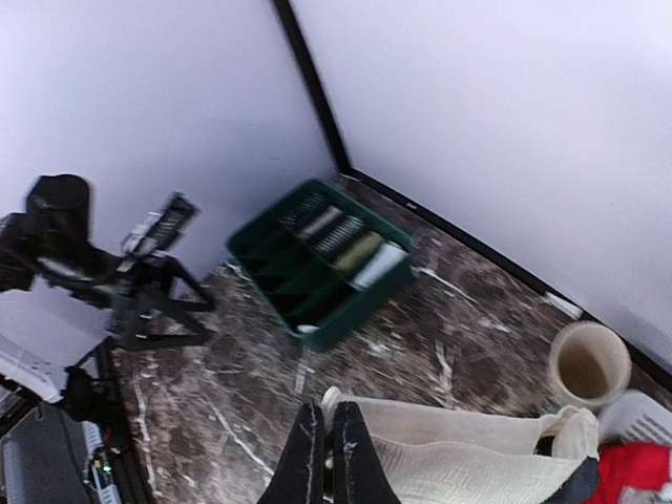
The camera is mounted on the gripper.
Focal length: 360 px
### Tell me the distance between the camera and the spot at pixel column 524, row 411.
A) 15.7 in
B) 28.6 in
A

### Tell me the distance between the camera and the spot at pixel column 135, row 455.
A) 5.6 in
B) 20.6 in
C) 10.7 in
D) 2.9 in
B

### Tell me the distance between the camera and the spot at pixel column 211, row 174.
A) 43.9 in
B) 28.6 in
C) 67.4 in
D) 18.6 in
B

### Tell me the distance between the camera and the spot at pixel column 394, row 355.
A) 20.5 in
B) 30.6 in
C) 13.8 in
A

